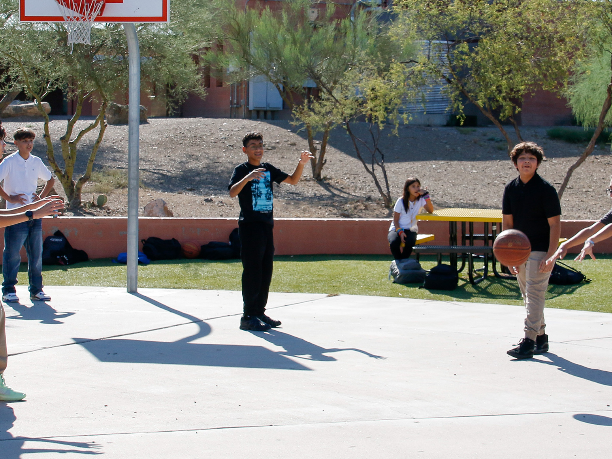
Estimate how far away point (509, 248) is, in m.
7.109
